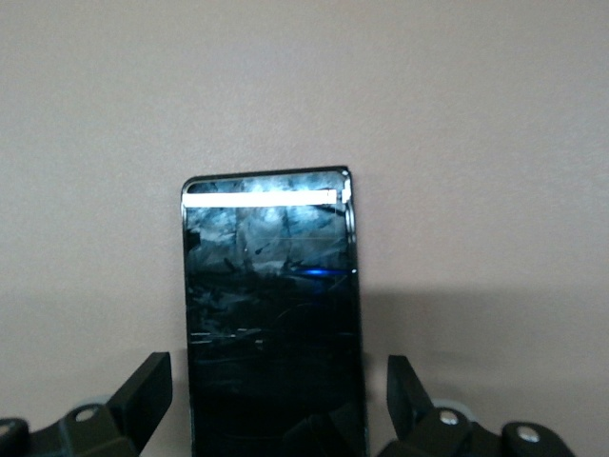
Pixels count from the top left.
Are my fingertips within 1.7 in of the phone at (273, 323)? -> Yes
